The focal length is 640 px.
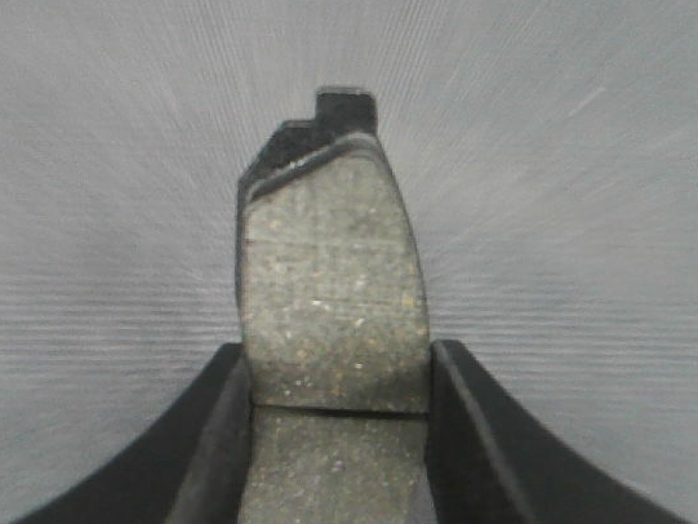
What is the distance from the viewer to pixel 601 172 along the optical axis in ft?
0.587

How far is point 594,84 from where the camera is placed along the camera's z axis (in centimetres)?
17.9

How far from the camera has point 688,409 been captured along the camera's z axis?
0.182 m

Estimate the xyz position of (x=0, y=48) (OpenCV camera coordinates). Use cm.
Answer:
(-8.9, -5.5, 16.1)

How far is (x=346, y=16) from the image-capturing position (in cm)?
17.1

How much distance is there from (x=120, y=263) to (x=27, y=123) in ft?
0.141

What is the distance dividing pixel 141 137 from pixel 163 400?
0.225 ft

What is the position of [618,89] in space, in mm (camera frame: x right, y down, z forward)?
(76, -49, 180)

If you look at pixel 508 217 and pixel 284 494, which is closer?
pixel 284 494

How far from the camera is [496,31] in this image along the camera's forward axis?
0.576ft

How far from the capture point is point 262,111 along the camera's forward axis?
6.63 inches

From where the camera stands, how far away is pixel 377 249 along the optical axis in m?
0.109

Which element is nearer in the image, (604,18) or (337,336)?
(337,336)

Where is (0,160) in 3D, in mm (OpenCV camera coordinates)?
(-89, -26, 161)

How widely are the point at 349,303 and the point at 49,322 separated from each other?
9.4cm

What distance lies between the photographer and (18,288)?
6.38 inches

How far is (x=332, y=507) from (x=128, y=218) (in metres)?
0.093

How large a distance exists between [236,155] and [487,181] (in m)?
0.069

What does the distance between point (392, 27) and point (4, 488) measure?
156 millimetres

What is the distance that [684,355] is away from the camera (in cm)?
18.2
